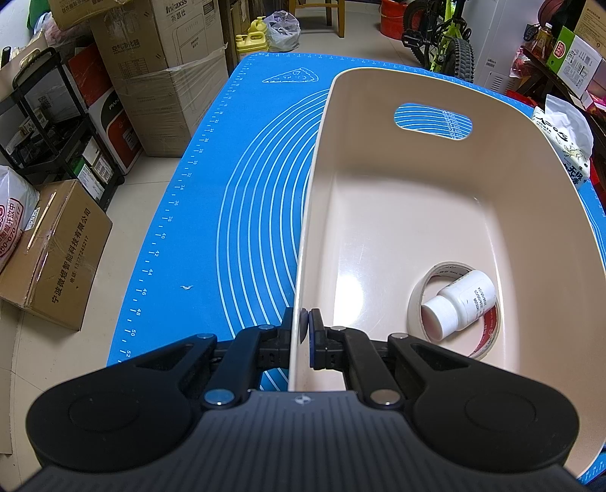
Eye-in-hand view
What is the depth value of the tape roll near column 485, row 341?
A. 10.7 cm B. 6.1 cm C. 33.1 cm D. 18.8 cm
D
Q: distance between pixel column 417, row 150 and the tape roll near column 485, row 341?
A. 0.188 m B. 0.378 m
A
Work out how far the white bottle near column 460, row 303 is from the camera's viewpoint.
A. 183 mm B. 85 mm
A
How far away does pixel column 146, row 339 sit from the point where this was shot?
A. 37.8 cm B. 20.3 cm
B
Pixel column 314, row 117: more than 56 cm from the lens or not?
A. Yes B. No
B
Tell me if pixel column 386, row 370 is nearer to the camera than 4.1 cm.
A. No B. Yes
A
